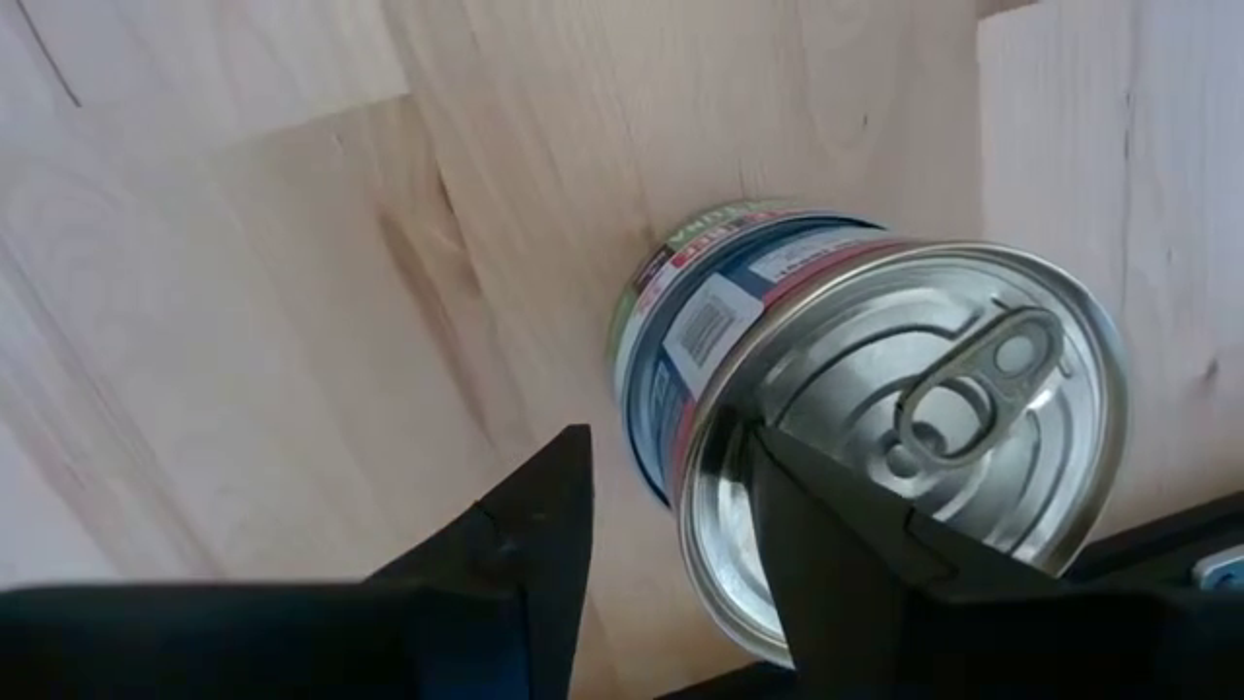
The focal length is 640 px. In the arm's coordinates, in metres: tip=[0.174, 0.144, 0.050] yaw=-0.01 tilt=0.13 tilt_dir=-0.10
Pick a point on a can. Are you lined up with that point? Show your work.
Can: at (922, 350)
Going straight down, the gripper lands at: (681, 460)
Error right in the image ~ 0.039 m
Error up in the image ~ 0.019 m
Image right, in the arm's axes = (cos(yaw), sin(yaw)) = (cos(-0.01), sin(-0.01)) = (1.000, -0.010)
Image up, in the arm's axes = (-sin(yaw), cos(yaw)) = (0.010, 1.000)
Move = error right * image right + error up * image up = 0.039 * (1.000, -0.010) + 0.019 * (0.010, 1.000) = (0.039, 0.019) m
New position = tip + move = (0.174, 0.144) + (0.039, 0.019) = (0.213, 0.163) m
Distance to move = sqrt(0.039**2 + 0.019**2) = 0.043 m
Lined up (within 0.02 m)? 0.043 >= 0.02, so no
